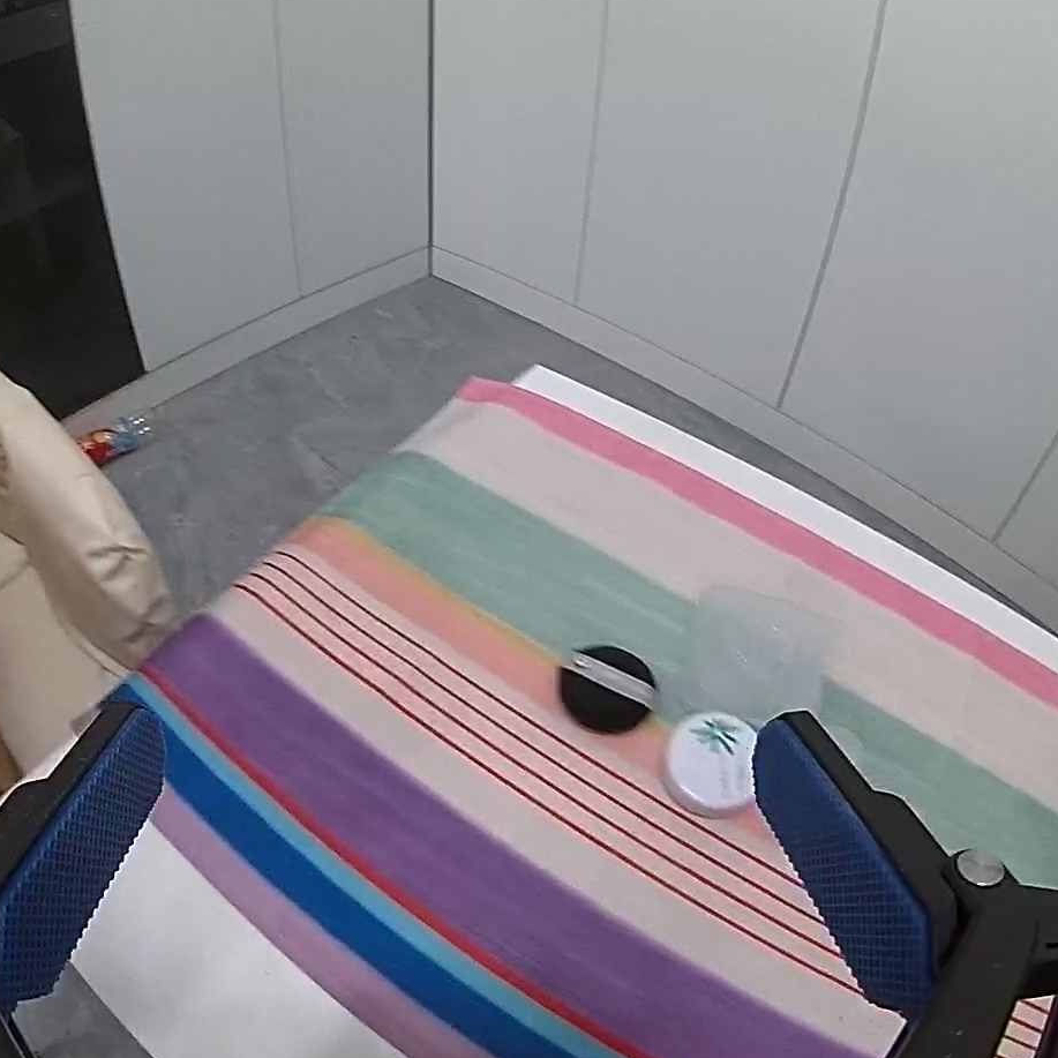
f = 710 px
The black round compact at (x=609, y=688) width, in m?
0.055 metres

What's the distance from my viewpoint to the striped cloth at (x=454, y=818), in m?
0.328 metres

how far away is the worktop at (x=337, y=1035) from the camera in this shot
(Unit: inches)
9.8 inches

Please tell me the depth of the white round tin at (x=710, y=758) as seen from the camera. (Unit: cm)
33.3 centimetres

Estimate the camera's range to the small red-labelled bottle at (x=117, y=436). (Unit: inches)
46.5 inches

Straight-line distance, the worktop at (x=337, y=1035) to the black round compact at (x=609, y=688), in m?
0.226 metres

